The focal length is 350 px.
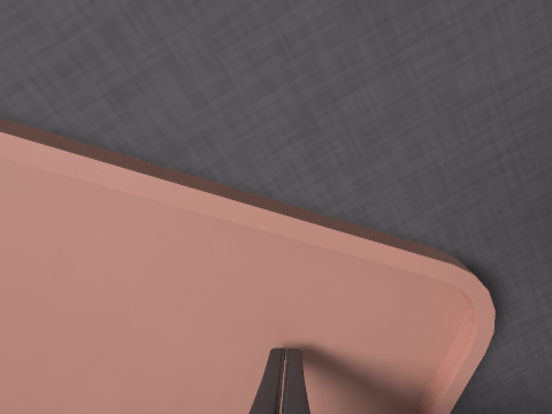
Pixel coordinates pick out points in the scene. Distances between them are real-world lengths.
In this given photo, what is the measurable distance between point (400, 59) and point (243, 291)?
93 mm

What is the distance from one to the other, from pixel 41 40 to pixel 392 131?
0.104m

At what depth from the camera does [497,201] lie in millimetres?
121

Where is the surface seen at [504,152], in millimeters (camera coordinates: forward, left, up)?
(115, -79, 19)

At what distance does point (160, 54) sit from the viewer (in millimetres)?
104

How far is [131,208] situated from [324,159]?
0.063 m

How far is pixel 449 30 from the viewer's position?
0.338 feet

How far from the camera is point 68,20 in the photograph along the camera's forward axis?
10.2 centimetres

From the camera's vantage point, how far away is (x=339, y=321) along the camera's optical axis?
5.20 inches

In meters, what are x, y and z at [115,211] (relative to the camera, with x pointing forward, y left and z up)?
(0.116, 0.050, -0.001)

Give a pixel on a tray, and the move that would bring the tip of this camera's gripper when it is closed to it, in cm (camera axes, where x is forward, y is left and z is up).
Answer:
[177, 290], offset (-0.6, 3.8, 2.5)

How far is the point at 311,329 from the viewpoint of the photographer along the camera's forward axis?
0.436 feet

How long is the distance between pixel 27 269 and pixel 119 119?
5.8 centimetres

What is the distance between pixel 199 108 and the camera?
109 mm

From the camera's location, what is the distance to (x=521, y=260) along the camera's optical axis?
0.130m
